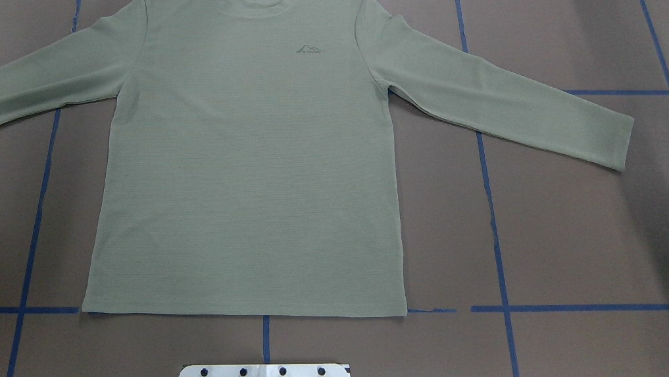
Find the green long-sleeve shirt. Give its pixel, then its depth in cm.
(248, 165), 84.6 cm
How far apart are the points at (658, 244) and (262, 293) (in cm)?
69.7
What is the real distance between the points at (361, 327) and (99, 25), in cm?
76.1
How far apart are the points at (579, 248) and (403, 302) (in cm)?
33.0
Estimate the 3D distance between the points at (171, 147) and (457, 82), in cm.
56.8
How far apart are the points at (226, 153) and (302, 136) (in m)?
0.146
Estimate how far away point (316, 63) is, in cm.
92.4
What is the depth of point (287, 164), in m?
0.848
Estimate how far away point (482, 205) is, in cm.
82.3
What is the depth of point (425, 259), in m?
0.792
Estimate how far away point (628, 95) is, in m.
0.903
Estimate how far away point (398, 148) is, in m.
0.859
